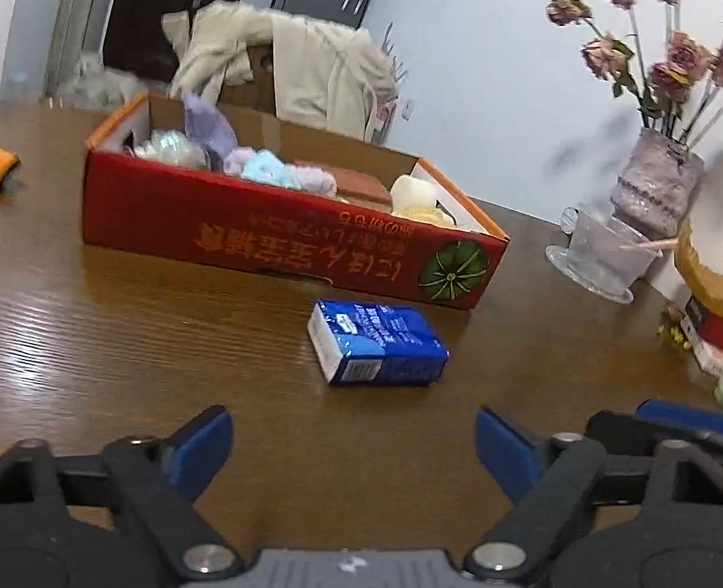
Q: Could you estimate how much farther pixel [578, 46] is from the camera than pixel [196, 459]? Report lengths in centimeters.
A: 91
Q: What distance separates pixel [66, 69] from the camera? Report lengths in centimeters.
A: 311
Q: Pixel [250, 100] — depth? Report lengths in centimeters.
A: 111
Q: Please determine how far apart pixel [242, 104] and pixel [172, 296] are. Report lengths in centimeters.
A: 94
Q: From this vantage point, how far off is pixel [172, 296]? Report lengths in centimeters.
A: 30
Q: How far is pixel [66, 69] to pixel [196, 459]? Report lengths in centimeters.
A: 417
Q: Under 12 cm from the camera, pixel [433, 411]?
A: No
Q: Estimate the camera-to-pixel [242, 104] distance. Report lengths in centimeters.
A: 111
